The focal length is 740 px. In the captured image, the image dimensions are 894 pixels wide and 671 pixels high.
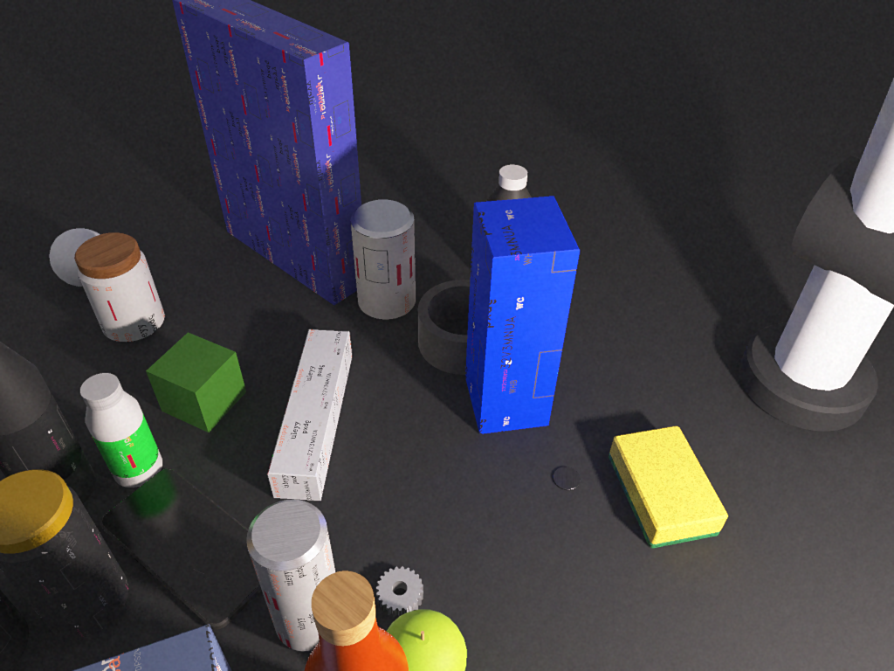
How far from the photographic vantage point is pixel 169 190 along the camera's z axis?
39.70 inches

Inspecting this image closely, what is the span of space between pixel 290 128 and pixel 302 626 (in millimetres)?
452

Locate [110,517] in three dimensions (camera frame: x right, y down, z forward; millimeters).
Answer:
(-291, 157, 636)

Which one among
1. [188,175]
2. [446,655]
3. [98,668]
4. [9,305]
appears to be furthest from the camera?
[188,175]

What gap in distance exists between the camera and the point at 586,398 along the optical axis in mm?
752

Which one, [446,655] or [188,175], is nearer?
[446,655]

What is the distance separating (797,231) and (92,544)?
61.6cm

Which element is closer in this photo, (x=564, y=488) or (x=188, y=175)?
(x=564, y=488)

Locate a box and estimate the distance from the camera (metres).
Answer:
(278,135), 0.736 metres

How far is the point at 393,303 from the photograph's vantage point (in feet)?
2.656

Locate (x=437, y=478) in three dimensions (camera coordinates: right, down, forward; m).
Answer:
(-0.008, 0.132, 0.680)

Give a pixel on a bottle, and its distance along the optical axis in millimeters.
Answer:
(120, 431), 616 millimeters

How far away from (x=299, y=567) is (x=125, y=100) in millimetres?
986

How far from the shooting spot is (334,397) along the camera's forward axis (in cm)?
70.0

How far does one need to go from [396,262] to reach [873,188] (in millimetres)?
435

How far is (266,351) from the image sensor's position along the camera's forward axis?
79.2cm

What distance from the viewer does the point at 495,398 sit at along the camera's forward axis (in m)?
0.683

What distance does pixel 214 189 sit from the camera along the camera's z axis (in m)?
1.012

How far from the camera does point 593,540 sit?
0.637 meters
